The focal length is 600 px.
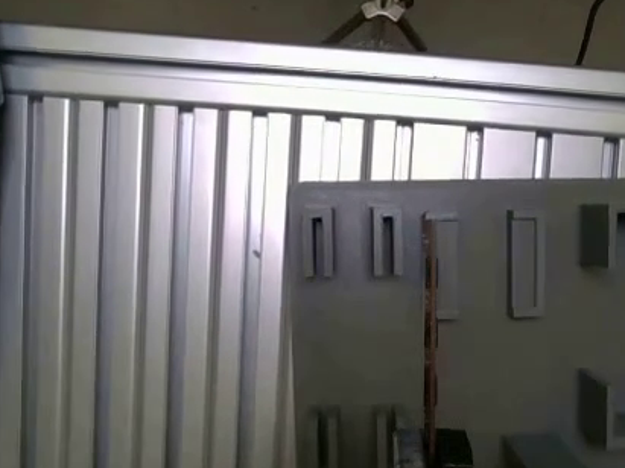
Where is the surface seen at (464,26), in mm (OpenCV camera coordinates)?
(282, -383, 1104)

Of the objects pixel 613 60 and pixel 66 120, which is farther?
pixel 613 60

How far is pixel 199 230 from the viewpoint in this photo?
1.109 ft

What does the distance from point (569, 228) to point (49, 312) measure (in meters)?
0.289

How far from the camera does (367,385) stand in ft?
1.074

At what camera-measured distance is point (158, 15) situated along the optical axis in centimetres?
114.7

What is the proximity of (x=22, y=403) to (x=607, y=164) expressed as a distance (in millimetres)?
355

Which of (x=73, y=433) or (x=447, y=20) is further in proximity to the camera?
(x=447, y=20)

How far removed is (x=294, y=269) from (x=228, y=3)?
92.9cm

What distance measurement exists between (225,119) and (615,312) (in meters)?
0.241

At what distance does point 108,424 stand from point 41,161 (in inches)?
5.89

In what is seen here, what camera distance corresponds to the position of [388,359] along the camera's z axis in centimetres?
32.6

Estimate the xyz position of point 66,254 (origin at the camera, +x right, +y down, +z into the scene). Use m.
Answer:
(-0.133, 0.012, 0.343)

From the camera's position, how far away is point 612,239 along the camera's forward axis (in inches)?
11.13

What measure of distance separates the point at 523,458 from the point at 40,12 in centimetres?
117.9

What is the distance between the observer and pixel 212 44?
0.333 metres

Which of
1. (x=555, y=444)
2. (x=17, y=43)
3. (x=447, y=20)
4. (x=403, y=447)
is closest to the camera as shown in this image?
(x=403, y=447)

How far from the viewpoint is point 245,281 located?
0.338m

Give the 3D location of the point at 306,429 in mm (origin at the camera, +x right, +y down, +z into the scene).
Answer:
(-3, 104, 317)

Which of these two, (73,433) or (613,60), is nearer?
(73,433)

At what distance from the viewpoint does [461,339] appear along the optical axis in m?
0.324

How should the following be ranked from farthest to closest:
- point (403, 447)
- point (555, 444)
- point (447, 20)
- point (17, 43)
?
point (447, 20)
point (17, 43)
point (555, 444)
point (403, 447)

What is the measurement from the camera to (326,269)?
1.035ft
